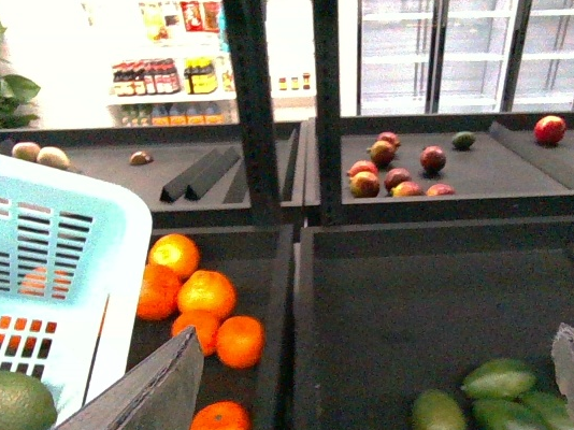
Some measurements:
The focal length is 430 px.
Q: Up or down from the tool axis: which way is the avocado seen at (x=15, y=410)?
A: Down.
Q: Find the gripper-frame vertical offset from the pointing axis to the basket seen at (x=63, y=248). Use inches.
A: 5.3 in down.
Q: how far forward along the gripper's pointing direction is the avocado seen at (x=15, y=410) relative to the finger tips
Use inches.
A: Roughly 5.8 in.
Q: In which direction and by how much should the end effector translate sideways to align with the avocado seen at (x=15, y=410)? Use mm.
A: 259 mm to the left.
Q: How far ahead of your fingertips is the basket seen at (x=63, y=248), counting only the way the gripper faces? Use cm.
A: Roughly 26.2 cm.
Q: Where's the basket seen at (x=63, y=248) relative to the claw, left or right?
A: Left.
